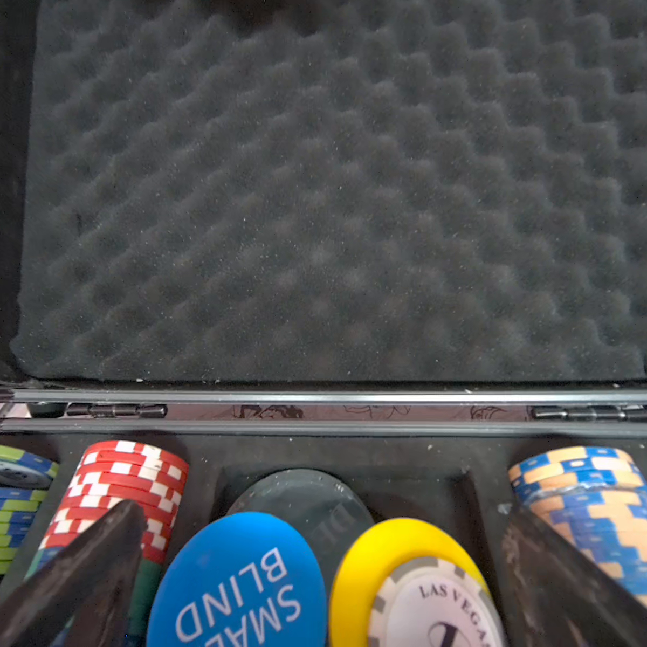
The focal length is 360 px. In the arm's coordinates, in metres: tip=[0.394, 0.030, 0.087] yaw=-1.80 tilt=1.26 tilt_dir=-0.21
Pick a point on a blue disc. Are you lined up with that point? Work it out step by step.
Blue disc: at (236, 583)
Going straight down, the gripper lands at: (328, 556)
Gap right in the image: about -0.026 m
Gap up in the image: about -0.009 m
Image right, in the arm's axes = (cos(yaw), sin(yaw)) = (cos(-1.80), sin(-1.80)) = (-0.227, -0.974)
Image up, in the arm's axes = (-sin(yaw), cos(yaw)) = (0.974, -0.227)
Move = gap right * image right + gap up * image up = -0.026 * (-0.227, -0.974) + (-0.009) * (0.974, -0.227) = (-0.003, 0.027) m
Goal = tip + move = (0.394, 0.030) + (-0.003, 0.027) = (0.391, 0.057) m
Length of the move = sqrt((-0.003)^2 + 0.027^2) = 0.027 m
Lined up (within 0.02 m)? 0.027 >= 0.02, so no
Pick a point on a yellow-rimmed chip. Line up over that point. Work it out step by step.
Yellow-rimmed chip: at (421, 593)
Going straight down, the gripper lands at: (328, 556)
Gap right in the image: about 0.026 m
Gap up in the image: about -0.011 m
Image right, in the arm's axes = (cos(yaw), sin(yaw)) = (cos(-1.80), sin(-1.80)) = (-0.227, -0.974)
Image up, in the arm's axes = (-sin(yaw), cos(yaw)) = (0.974, -0.227)
Move = gap right * image right + gap up * image up = 0.026 * (-0.227, -0.974) + (-0.011) * (0.974, -0.227) = (-0.017, -0.023) m
Goal = tip + move = (0.394, 0.030) + (-0.017, -0.023) = (0.377, 0.007) m
Length of the move = sqrt((-0.017)^2 + (-0.023)^2) = 0.029 m
Lined up to begin with (within 0.02 m)? 0.029 >= 0.02, so no
